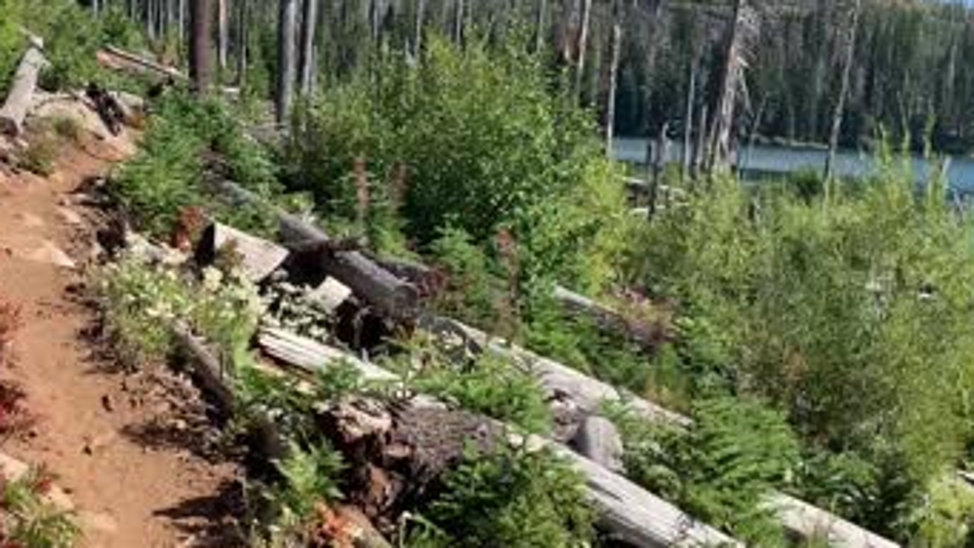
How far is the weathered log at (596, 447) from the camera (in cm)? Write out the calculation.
Edges: (600, 415), (600, 465)
Actual span ≈ 25.7 cm
Span in pixels = 465 - 415 = 50 px
Focal length ≈ 1190 px
Distance = focal length · actual span / span in pixels = 1190 · 25.7 / 50 = 611.7 cm
